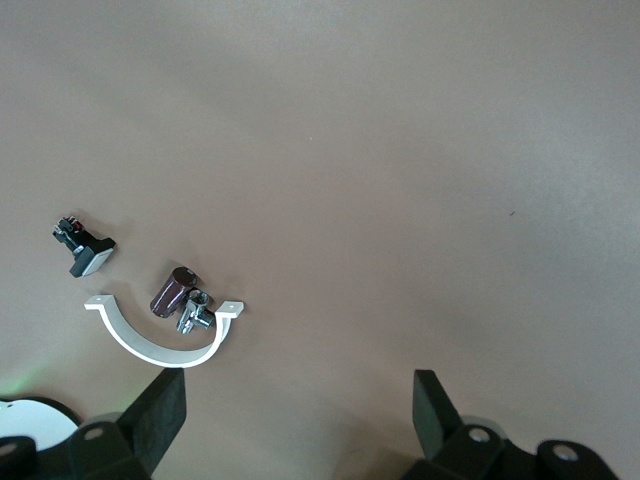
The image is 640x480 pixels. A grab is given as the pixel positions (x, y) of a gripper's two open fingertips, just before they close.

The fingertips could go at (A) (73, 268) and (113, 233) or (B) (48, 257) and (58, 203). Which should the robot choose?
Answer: A

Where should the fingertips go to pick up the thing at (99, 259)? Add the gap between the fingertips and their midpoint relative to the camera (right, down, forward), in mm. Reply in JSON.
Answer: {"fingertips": [[52, 223], [108, 265]], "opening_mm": 78, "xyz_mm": [-285, 1, 451]}

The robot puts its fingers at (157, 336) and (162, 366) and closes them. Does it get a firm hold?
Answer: Yes

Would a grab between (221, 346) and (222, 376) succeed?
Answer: No

